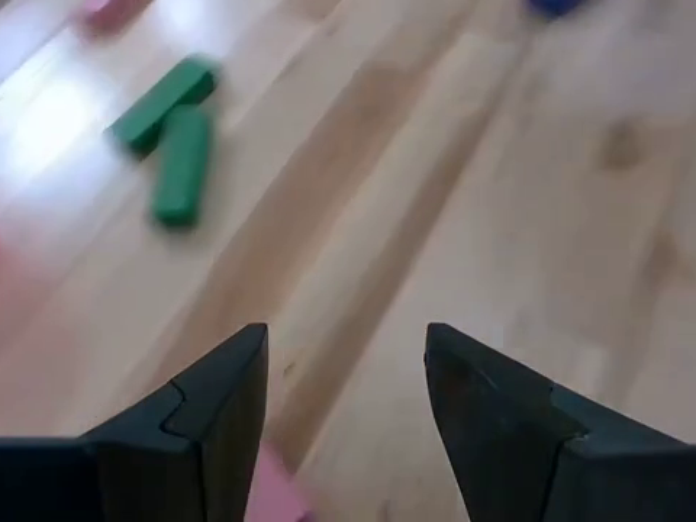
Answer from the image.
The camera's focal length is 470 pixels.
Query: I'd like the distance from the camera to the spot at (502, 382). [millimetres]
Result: 78 millimetres
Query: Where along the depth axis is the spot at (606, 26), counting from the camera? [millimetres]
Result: 299 millimetres
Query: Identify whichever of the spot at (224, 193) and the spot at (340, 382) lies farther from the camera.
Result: the spot at (224, 193)
